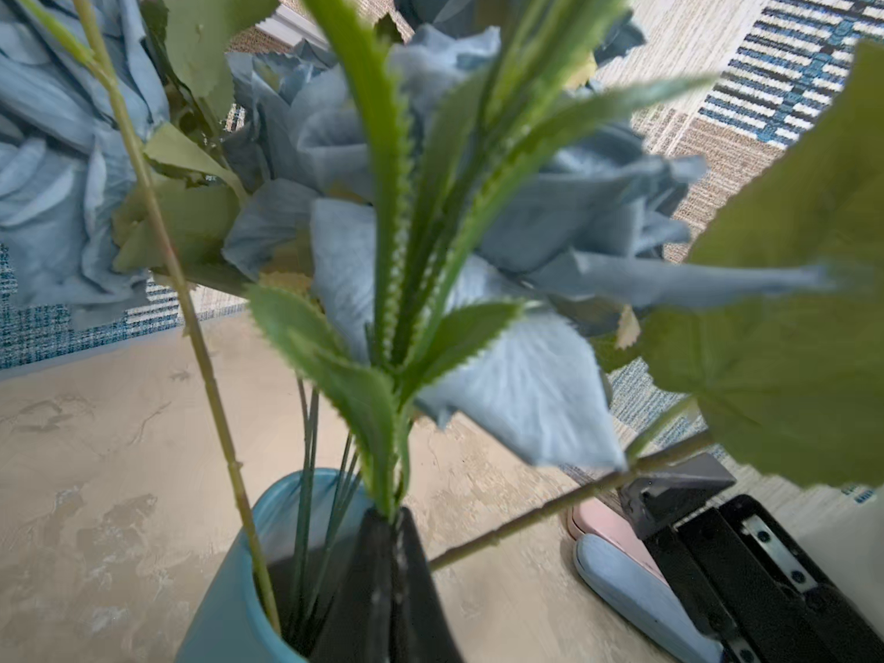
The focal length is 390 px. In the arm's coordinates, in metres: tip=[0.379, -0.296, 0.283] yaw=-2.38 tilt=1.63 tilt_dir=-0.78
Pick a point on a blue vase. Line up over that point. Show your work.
Blue vase: pixel (232, 635)
Spot straight below the gripper: (383, 531)
Gap right in the picture ≈ -0.026 m
Gap up in the picture ≈ 0.005 m, ignoring height (the point only appears below the landing spot because of the viewpoint)
Picture right, in the arm's axes = (cos(yaw), sin(yaw)) = (cos(-2.38), sin(-2.38)) = (-0.724, -0.690)
Picture up, in the arm's axes = (-sin(yaw), cos(yaw)) = (0.690, -0.724)
Move = gap right × picture right + gap up × picture up = -0.026 × (-0.724, -0.690) + 0.005 × (0.690, -0.724) = (0.022, 0.014) m
Goal = tip + move = (0.379, -0.296) + (0.022, 0.014) = (0.401, -0.282) m
Length of the move = √(0.022² + 0.014²) = 0.026 m
Lined up to begin with (within 0.02 m)? 0.026 ≥ 0.02, so no
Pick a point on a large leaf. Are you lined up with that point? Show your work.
Large leaf: pixel (825, 381)
Spot straight below the gripper: (383, 531)
Gap right in the picture ≈ 0.085 m
Gap up in the picture ≈ 0.009 m
Picture right, in the arm's axes = (cos(yaw), sin(yaw)) = (cos(-2.38), sin(-2.38)) = (-0.724, -0.690)
Picture up, in the arm's axes = (-sin(yaw), cos(yaw)) = (0.690, -0.724)
Move = gap right × picture right + gap up × picture up = 0.085 × (-0.724, -0.690) + 0.009 × (0.690, -0.724) = (-0.055, -0.065) m
Goal = tip + move = (0.379, -0.296) + (-0.055, -0.065) = (0.324, -0.361) m
Length of the move = √((-0.055)² + (-0.065)²) = 0.085 m
Lined up (within 0.02 m)? 0.085 ≥ 0.02, so no
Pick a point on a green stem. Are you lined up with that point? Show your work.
Green stem: pixel (100, 66)
Spot straight below the gripper: (383, 531)
Gap right in the picture ≈ -0.099 m
Gap up in the picture ≈ 0.044 m
Picture right, in the arm's axes = (cos(yaw), sin(yaw)) = (cos(-2.38), sin(-2.38)) = (-0.724, -0.690)
Picture up, in the arm's axes = (-sin(yaw), cos(yaw)) = (0.690, -0.724)
Move = gap right × picture right + gap up × picture up = -0.099 × (-0.724, -0.690) + 0.044 × (0.690, -0.724) = (0.102, 0.036) m
Goal = tip + move = (0.379, -0.296) + (0.102, 0.036) = (0.481, -0.260) m
Length of the move = √(0.102² + 0.036²) = 0.108 m
Lined up (within 0.02 m)? 0.108 ≥ 0.02, so no
